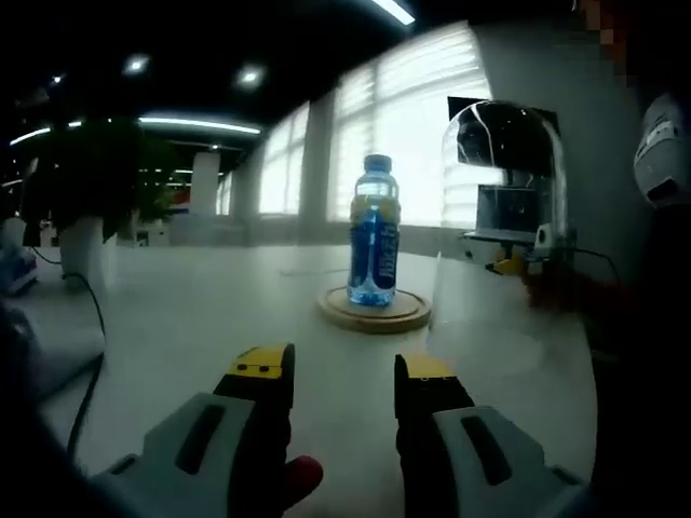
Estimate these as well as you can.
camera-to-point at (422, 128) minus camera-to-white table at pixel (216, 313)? 133 cm.
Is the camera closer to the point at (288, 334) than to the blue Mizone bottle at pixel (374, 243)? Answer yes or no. Yes.
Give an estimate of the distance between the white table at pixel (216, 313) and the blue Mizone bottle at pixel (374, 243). 24 cm.
